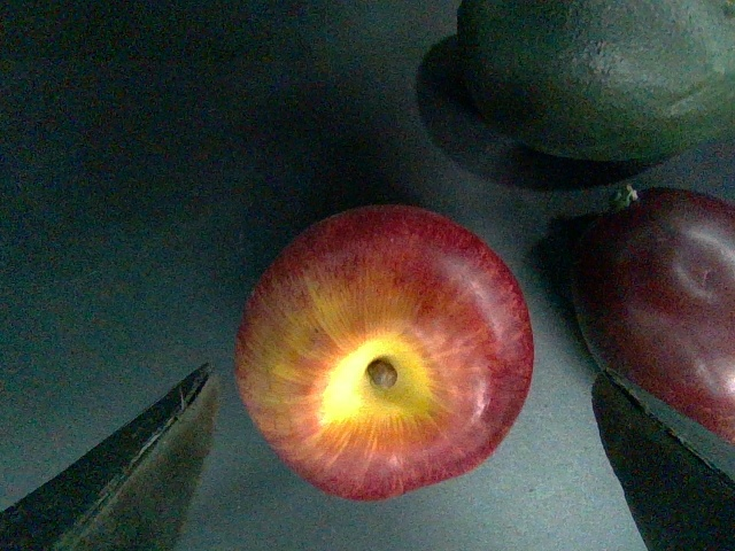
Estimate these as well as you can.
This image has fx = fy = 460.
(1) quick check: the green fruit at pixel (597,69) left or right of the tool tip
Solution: Right
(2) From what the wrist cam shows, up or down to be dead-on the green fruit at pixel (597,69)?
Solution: Up
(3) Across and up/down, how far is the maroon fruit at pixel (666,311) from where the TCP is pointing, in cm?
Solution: Right 7.3 cm / up 0.1 cm
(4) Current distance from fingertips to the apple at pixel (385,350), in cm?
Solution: Approx. 0.8 cm
